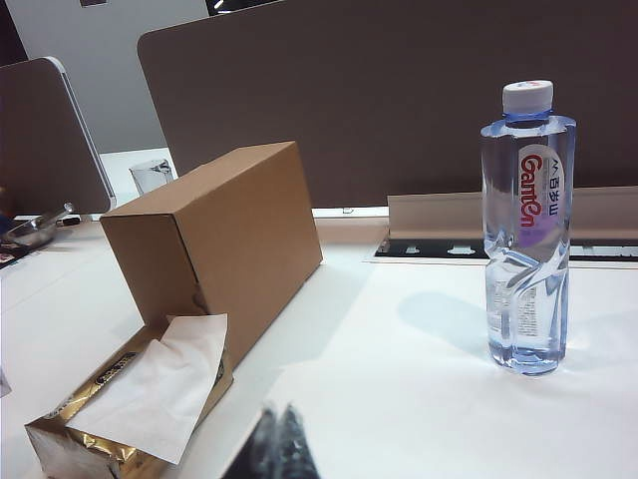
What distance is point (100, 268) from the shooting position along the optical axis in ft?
2.593

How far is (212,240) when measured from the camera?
1.383 feet

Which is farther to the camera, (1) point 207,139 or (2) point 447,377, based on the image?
(1) point 207,139

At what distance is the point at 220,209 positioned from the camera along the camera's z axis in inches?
16.95

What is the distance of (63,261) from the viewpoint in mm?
858

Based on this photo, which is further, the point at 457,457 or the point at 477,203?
the point at 477,203

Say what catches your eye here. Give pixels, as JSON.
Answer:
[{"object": "glass mug", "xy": [150, 175]}]

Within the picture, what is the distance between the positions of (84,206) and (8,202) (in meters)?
0.231

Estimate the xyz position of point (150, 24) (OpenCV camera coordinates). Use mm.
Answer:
(-800, -977, 2087)

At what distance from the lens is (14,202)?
1.048 metres

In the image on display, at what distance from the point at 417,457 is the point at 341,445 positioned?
5.8cm

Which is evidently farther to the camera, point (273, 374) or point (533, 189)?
point (273, 374)

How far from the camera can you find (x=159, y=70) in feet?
2.460

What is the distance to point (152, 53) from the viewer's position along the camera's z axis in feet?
2.432

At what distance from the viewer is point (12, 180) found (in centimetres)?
101.4

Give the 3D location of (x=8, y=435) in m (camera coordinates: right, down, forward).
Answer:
(-0.306, 0.191, 0.436)

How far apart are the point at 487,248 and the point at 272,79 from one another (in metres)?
0.461

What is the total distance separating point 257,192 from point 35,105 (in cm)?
66.8
